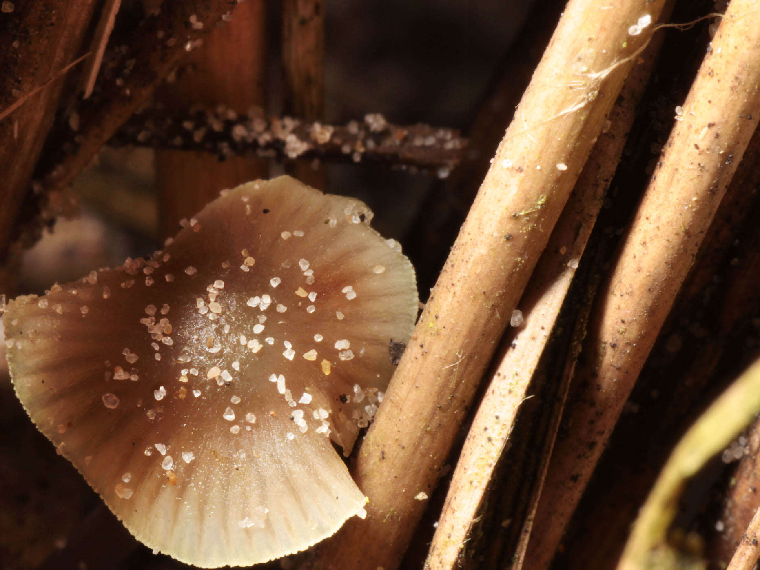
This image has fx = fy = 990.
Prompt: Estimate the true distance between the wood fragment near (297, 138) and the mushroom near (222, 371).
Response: around 0.4 inches

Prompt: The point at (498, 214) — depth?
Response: around 1.2 inches

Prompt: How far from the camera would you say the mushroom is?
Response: around 1.3 inches

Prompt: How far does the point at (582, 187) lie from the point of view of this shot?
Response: around 1.2 inches

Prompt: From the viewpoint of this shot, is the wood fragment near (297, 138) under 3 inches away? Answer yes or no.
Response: yes

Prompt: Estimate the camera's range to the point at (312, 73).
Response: around 1.6 inches

